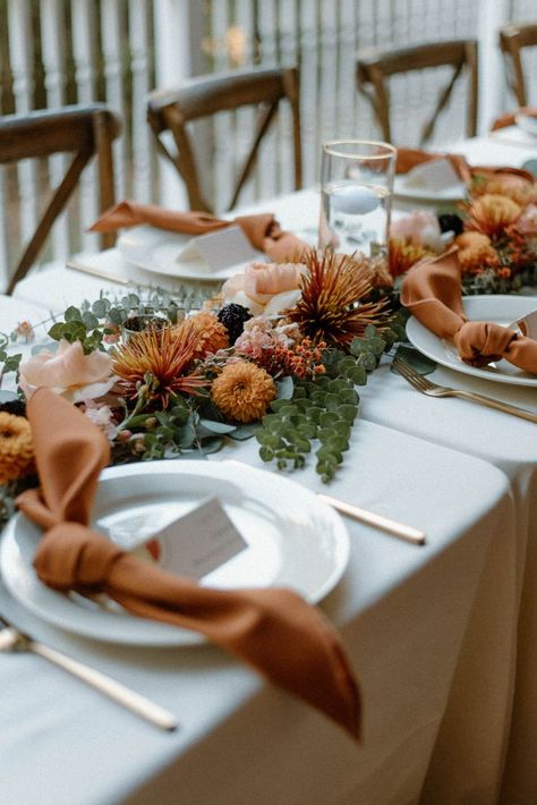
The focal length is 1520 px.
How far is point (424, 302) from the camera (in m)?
1.746
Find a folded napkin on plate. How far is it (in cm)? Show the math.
Pixel: (160, 592)
Endpoints: (27, 412), (357, 714)
Span in pixels = sqrt((357 - 27)**2 + (714 - 412)**2) = 447 px
Actual span ~ 34.6 cm
Depth = focal length * actual span / span in pixels = 1520 * 34.6 / 447 = 117.7 cm
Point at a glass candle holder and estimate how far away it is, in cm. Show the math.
Pixel: (356, 196)
Endpoints: (352, 253), (359, 140)
Span in pixels = sqrt((359 - 352)**2 + (253 - 140)**2) = 113 px
Actual span ~ 14.4 cm
Depth = focal length * actual span / span in pixels = 1520 * 14.4 / 113 = 193.7 cm
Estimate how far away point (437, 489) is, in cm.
143.0
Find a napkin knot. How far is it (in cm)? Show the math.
Pixel: (75, 558)
Endpoints: (34, 558), (122, 554)
Span in pixels = sqrt((122 - 34)**2 + (558 - 554)**2) = 88 px
Actual span ~ 7.0 cm
Depth = focal length * actual span / span in pixels = 1520 * 7.0 / 88 = 120.9 cm
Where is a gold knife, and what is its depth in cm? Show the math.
Pixel: (376, 520)
Endpoints: (317, 496), (425, 541)
Span in pixels = sqrt((425 - 317)**2 + (541 - 496)**2) = 117 px
Actual span ~ 10.4 cm
Depth = focal length * actual span / span in pixels = 1520 * 10.4 / 117 = 135.1 cm
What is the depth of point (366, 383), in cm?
167.2
